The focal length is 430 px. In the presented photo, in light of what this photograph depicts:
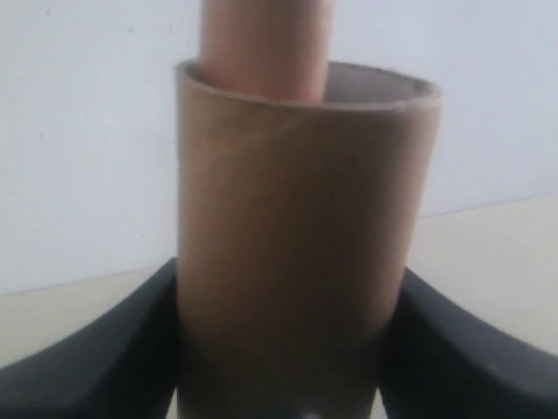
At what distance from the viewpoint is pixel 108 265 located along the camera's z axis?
51.0 cm

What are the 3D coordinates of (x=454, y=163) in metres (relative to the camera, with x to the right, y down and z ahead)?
(0.284, -0.042, 0.691)

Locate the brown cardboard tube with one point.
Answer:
(302, 236)

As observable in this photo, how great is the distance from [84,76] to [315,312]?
0.412m

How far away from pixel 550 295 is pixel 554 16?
0.411m

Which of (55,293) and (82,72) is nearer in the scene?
(82,72)

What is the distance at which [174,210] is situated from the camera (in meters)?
0.519

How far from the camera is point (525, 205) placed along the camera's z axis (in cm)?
82.1

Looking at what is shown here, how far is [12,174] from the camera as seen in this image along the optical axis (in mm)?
425

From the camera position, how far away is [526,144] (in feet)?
2.442

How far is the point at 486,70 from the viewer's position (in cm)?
63.7

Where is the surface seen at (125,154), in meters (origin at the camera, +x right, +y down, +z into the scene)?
(-0.164, -0.038, 0.467)

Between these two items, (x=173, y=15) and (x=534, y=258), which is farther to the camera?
(x=534, y=258)

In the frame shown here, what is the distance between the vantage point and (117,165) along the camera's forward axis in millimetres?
468

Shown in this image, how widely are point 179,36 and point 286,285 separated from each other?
1.356 feet

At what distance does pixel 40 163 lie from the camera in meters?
0.433

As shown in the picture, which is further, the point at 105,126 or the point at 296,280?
the point at 105,126

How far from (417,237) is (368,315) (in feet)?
2.013
